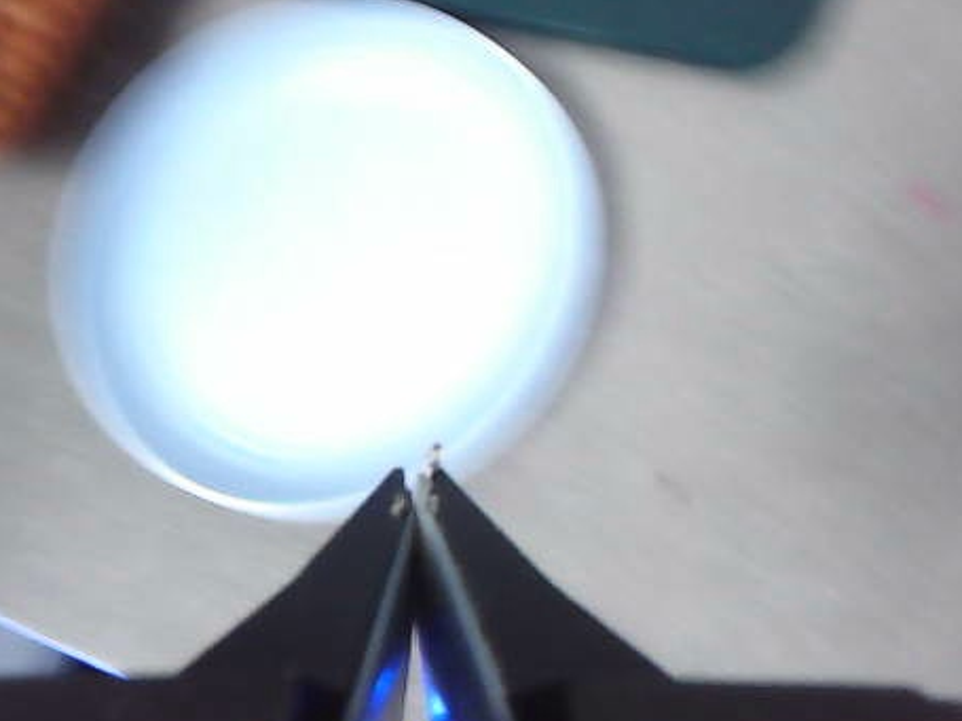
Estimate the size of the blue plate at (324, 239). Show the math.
True size ~ 20.8 cm
Opposite edges: (172, 484), (483, 34)
Apparent size = sqrt((483 - 172)**2 + (484 - 34)**2) = 547 px
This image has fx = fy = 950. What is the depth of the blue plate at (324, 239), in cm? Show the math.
Distance from the camera = focal length * true size / apparent size = 950 * 20.8 / 547 = 36.1 cm
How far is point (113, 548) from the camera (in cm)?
36.1
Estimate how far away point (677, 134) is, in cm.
35.5
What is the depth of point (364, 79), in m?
0.39
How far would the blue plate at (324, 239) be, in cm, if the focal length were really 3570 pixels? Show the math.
Distance from the camera = focal length * true size / apparent size = 3570 * 20.8 / 547 = 135.8 cm
